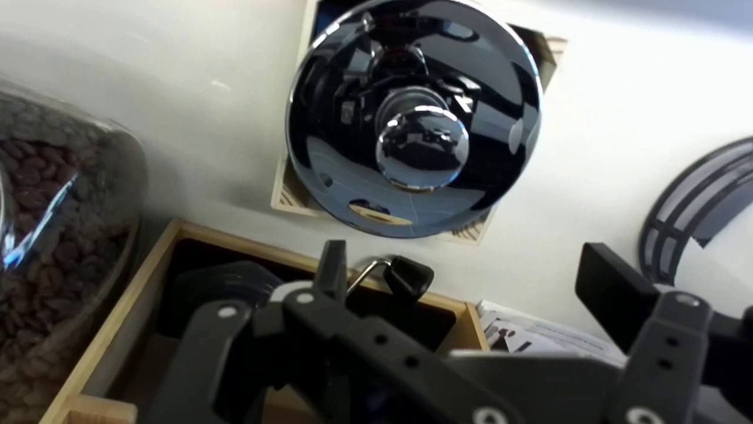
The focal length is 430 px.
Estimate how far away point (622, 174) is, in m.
0.32
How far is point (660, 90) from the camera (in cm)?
29.2
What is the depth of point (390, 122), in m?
0.20
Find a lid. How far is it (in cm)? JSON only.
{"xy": [414, 113], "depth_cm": 19.9}
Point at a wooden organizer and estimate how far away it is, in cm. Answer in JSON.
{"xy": [116, 376], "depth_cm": 24.9}
